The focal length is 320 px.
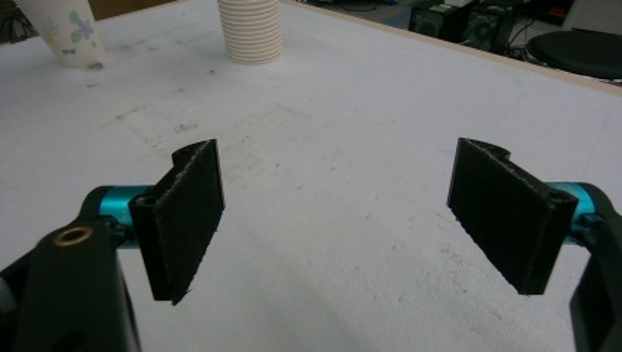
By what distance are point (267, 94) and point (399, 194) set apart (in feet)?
0.602

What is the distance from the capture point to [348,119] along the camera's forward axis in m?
0.301

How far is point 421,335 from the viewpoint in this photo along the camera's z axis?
161mm

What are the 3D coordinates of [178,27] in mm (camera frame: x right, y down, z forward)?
(-209, -234, 499)

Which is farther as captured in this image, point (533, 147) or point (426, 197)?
point (533, 147)

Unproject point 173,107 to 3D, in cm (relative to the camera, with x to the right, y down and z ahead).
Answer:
(-13.9, -6.9, 32.4)

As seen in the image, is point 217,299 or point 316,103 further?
point 316,103

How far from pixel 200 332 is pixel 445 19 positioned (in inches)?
62.65

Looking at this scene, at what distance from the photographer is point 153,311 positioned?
0.173m

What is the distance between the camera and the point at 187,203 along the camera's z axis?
0.278ft

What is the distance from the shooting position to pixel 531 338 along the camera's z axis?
15.8 centimetres

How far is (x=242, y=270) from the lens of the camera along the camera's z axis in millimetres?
189

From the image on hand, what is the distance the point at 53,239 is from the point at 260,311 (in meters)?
0.126

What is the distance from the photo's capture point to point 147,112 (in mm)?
320

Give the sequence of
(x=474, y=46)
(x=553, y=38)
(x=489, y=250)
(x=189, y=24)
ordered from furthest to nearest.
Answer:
1. (x=474, y=46)
2. (x=553, y=38)
3. (x=189, y=24)
4. (x=489, y=250)

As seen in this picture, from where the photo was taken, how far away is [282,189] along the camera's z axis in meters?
0.237

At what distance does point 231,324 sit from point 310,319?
42 millimetres
